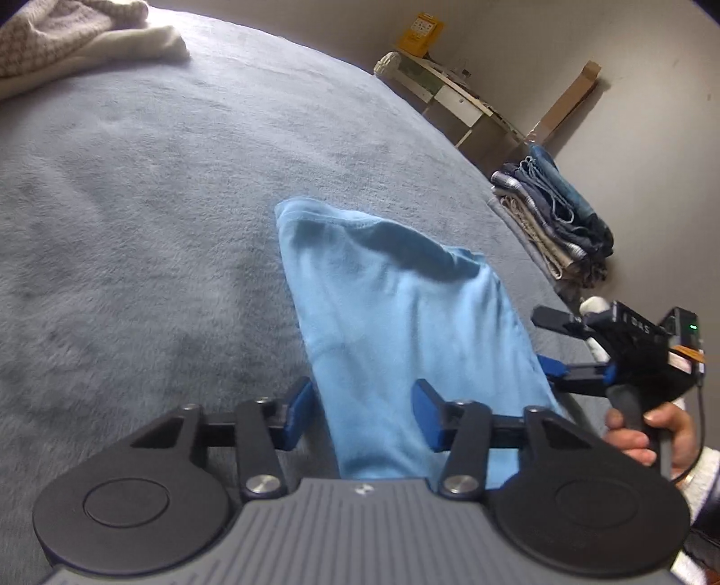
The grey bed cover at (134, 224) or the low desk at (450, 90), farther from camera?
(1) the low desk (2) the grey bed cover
1
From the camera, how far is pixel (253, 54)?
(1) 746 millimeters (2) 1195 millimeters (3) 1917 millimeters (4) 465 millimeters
4
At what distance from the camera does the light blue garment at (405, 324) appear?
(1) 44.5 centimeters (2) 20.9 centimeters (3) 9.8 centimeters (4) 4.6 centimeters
2
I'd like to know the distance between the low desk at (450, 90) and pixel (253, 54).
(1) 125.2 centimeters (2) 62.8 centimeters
1
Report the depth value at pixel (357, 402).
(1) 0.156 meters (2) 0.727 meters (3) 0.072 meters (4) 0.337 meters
1
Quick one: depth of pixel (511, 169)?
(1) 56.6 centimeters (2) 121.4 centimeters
1
